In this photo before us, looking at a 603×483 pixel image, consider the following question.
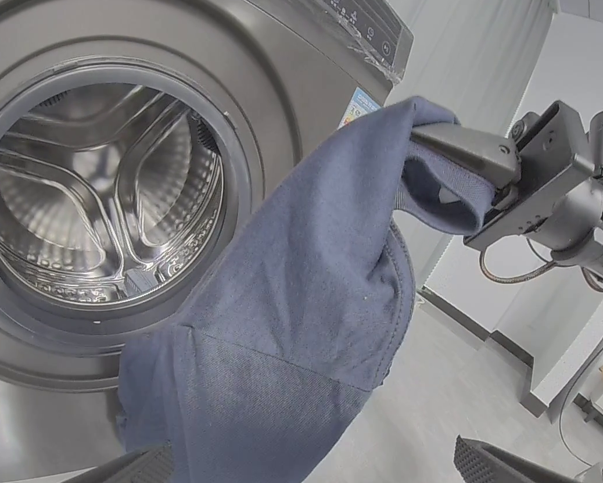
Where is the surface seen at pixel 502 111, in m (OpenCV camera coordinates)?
(1.450, -1.001, 1.910)

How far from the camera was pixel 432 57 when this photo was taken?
123.5 cm

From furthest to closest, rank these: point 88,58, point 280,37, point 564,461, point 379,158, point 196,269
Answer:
point 564,461 > point 196,269 > point 280,37 > point 88,58 > point 379,158

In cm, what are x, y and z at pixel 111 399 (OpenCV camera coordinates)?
(-27.8, 21.7, 35.2)

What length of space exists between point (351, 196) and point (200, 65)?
0.234 m

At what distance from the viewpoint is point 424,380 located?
3.904 feet

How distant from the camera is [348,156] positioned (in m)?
0.151

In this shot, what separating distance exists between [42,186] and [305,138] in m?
0.462

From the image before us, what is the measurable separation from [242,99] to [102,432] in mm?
511

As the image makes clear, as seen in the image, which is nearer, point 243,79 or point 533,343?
point 243,79

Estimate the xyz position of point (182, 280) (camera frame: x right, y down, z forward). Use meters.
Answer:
(-0.179, 0.055, 0.432)

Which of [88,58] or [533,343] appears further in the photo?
[533,343]

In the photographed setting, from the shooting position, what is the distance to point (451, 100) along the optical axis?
4.804 ft

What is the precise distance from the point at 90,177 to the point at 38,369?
1.135ft

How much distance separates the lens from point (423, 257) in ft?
7.222

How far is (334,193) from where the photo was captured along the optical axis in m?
0.146

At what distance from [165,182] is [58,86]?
1.345ft

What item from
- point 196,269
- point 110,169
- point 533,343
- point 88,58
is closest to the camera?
point 88,58

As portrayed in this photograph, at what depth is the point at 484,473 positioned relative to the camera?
6.6 cm

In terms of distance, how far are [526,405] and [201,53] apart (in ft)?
6.771

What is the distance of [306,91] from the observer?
1.138 feet

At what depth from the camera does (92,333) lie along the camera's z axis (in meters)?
0.319
